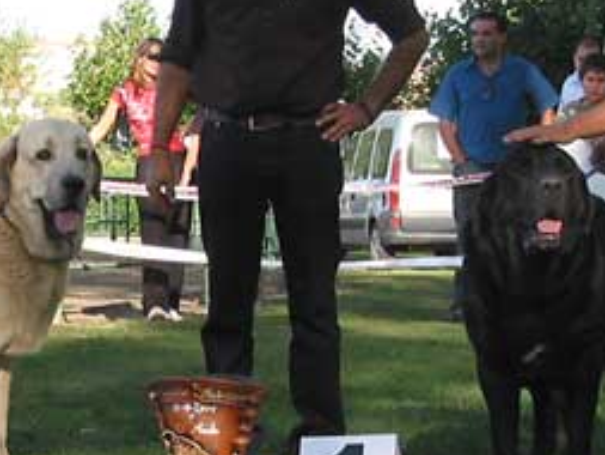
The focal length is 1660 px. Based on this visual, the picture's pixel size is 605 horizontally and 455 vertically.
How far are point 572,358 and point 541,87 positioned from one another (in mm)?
5876

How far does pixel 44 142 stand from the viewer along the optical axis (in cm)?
588

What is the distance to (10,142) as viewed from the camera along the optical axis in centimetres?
594

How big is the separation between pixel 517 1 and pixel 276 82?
27866mm

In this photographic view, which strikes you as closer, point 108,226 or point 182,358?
point 182,358

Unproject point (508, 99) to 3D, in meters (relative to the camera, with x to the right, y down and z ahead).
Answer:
(1.35, -0.85, 11.11)

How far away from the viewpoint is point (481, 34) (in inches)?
436

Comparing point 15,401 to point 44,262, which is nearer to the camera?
point 44,262

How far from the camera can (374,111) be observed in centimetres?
566

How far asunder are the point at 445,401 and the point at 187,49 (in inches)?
109

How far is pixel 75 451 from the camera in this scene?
6.35 meters

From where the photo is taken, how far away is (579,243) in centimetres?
542

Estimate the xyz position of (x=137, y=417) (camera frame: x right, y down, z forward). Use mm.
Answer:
(-738, 852, 7430)

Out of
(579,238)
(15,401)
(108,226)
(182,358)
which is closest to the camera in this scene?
(579,238)

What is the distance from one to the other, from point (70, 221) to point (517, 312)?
159cm

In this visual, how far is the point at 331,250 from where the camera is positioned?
19.1 feet

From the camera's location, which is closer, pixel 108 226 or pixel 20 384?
pixel 20 384

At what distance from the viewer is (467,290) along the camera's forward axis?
565 centimetres

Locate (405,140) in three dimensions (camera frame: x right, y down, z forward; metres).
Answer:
(1.45, -1.24, 23.76)

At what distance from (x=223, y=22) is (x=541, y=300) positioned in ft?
4.65

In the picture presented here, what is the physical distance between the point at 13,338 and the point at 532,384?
5.92ft

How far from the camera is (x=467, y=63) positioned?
11294 mm

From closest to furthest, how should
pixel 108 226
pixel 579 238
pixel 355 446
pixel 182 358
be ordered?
pixel 355 446, pixel 579 238, pixel 182 358, pixel 108 226
